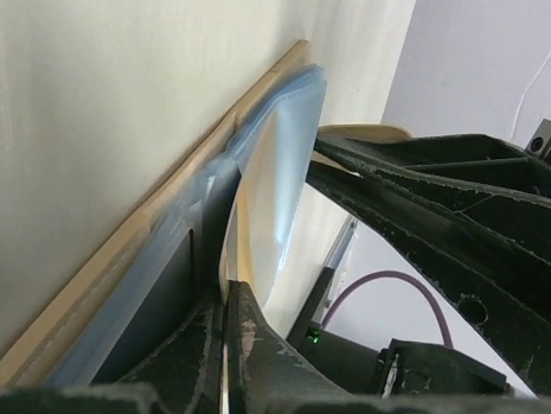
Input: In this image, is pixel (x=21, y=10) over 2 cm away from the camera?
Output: Yes
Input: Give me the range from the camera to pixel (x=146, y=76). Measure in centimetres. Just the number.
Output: 8.7
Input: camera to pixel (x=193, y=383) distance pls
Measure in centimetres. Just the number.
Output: 7.4
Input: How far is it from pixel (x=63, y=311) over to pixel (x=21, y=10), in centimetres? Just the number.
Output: 4.6
